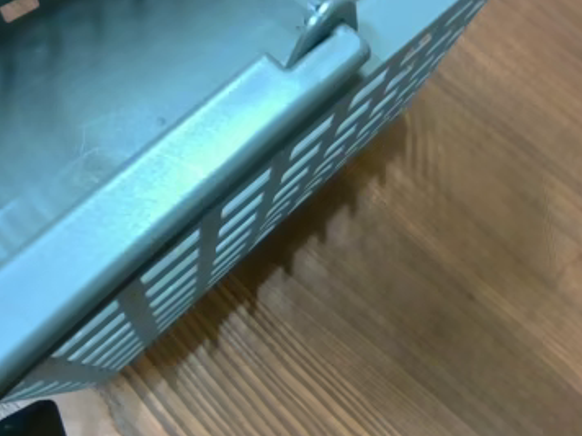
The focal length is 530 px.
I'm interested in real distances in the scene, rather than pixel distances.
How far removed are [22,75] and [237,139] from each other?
0.345 m

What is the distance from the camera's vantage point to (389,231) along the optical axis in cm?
41.0

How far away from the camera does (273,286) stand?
380 millimetres

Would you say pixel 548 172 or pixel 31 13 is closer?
pixel 31 13

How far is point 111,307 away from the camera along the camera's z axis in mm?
178

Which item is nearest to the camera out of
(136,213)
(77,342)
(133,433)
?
(136,213)

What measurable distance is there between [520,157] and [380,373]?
233 millimetres

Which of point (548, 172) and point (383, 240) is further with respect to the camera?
point (548, 172)

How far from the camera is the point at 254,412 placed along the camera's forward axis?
345 mm

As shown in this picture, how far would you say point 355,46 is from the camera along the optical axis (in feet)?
0.372

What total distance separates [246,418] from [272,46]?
0.925 ft

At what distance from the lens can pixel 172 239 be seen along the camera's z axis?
0.099m

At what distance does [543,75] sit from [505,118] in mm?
72

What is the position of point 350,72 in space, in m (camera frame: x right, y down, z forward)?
(0.013, -0.031, 0.114)

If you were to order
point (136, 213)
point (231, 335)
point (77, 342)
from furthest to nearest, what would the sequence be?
point (231, 335) → point (77, 342) → point (136, 213)

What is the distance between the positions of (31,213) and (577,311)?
0.405 m

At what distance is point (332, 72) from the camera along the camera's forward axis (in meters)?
0.111

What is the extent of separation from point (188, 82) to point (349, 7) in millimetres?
308

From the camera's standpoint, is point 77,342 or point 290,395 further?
point 290,395

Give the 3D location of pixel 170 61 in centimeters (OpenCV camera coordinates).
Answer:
(-8.9, -11.7, 41.0)

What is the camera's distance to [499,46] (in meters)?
0.503

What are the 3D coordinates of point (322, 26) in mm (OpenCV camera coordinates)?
(7, -40, 113)

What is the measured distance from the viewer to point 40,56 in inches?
15.54
